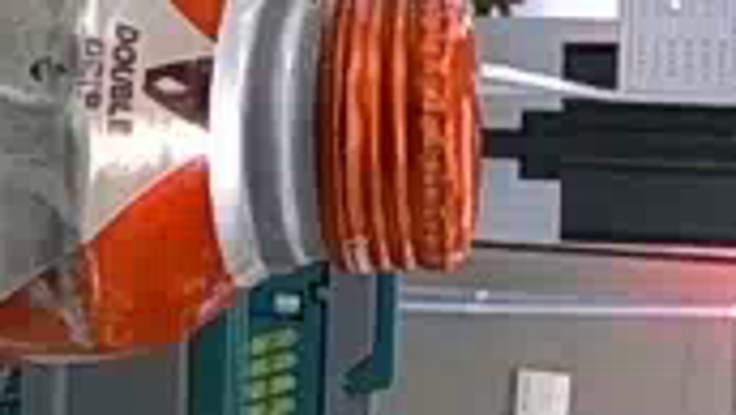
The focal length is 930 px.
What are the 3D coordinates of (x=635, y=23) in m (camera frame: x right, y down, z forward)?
(0.425, -0.294, 1.461)

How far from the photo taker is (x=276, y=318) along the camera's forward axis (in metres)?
0.548

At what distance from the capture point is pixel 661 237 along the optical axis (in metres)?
1.560

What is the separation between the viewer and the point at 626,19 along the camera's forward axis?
1.463 metres

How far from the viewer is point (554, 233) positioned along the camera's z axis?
2.256 m

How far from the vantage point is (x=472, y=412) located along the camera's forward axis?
2.302 meters

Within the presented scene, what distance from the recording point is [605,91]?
1479mm

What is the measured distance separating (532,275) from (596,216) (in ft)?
2.370

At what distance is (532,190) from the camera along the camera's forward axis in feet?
7.405

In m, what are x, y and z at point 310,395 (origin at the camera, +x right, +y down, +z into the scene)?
(-0.033, 0.108, 0.544)

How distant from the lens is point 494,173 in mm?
2267

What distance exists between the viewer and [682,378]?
2.208 m

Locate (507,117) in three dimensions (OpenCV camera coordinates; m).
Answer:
(0.337, -0.221, 2.251)

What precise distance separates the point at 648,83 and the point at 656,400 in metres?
1.023
